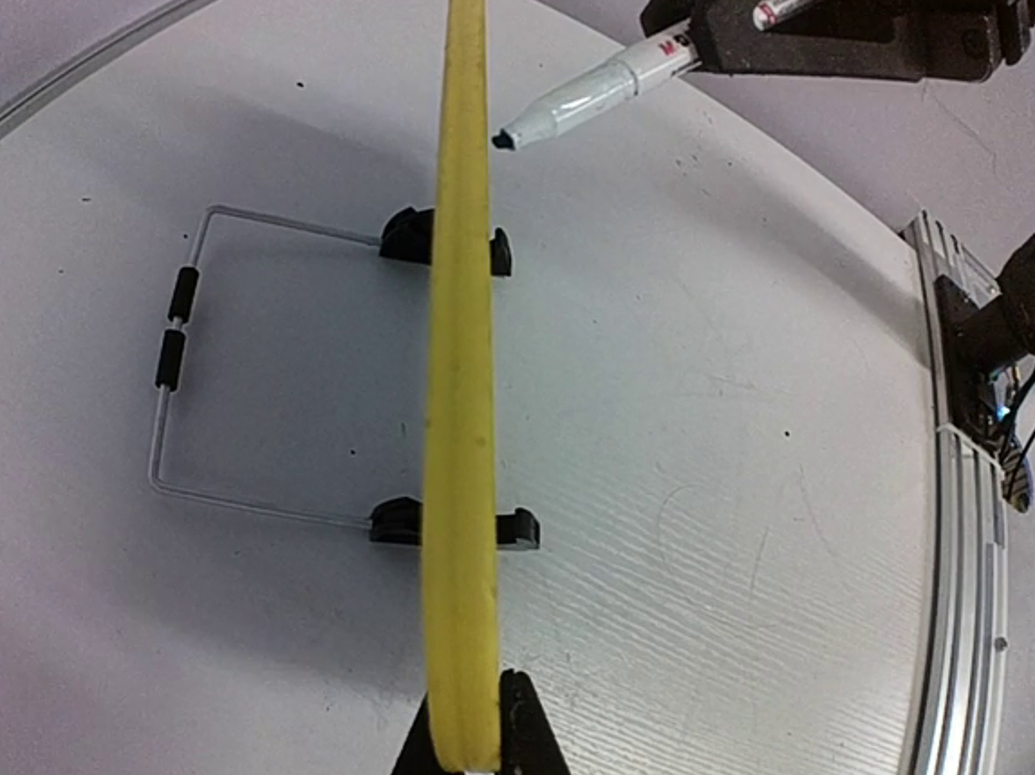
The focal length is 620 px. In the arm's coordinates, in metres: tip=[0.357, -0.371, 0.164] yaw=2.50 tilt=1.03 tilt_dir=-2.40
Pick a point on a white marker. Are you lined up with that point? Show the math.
White marker: pixel (665, 56)
Going straight down, the gripper lands at: (374, 709)
Error right in the picture ≈ 0.020 m
Error up in the picture ≈ 0.107 m
Picture right, in the arm's axes = (cos(yaw), sin(yaw)) = (cos(2.50), sin(2.50)) = (-0.801, 0.598)
Picture up, in the arm's axes = (-sin(yaw), cos(yaw)) = (-0.598, -0.801)
Move = error right * picture right + error up * picture up = 0.020 * (-0.801, 0.598) + 0.107 * (-0.598, -0.801) = (-0.080, -0.074) m
Target = tip + move = (0.357, -0.371) + (-0.080, -0.074) = (0.277, -0.445) m
Length of the move = sqrt((-0.080)^2 + (-0.074)^2) = 0.109 m
Lined up (within 0.02 m)? 0.109 >= 0.02, so no
